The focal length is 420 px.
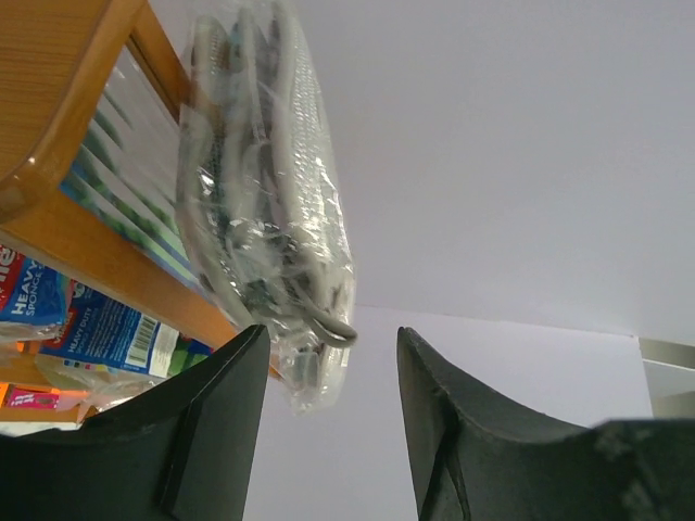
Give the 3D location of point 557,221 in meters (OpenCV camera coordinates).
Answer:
(0.252, -0.052, 0.521)

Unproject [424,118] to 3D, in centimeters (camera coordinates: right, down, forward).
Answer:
(6.1, -12.8, 37.2)

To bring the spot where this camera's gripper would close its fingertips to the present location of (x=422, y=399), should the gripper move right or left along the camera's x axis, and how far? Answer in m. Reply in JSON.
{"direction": "right", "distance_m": 0.024}

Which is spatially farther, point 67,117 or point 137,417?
point 67,117

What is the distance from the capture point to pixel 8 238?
0.112 metres

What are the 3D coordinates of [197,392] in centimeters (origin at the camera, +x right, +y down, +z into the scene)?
(-3.3, 2.7, 8.7)

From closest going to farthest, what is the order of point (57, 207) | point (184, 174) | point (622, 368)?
point (57, 207)
point (184, 174)
point (622, 368)

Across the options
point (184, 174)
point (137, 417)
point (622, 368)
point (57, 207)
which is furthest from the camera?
point (622, 368)

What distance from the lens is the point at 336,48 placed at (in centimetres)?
30.5

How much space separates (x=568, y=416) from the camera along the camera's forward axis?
2.675ft

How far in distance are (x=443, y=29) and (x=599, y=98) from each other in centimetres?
15.1

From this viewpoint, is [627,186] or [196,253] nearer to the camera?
[196,253]

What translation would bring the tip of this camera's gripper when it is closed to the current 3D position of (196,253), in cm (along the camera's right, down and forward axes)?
(-5.0, -2.8, 0.8)

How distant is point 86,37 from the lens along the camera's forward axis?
11.1cm

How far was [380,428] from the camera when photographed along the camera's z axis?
821mm

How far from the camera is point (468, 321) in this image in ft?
2.950

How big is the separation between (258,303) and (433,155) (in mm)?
302

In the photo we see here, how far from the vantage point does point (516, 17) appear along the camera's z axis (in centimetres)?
28.7

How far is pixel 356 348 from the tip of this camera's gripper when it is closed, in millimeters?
748

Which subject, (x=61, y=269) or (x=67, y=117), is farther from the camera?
(x=61, y=269)

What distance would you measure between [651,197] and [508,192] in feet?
0.494

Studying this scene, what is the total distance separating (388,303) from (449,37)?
0.622m

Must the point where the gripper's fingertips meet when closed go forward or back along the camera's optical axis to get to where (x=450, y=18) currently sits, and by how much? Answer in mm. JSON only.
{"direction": "forward", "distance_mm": 137}

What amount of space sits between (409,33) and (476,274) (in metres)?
0.461

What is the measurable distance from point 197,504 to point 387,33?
11.87 inches

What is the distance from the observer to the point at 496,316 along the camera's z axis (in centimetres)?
86.9

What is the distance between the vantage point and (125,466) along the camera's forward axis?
53mm
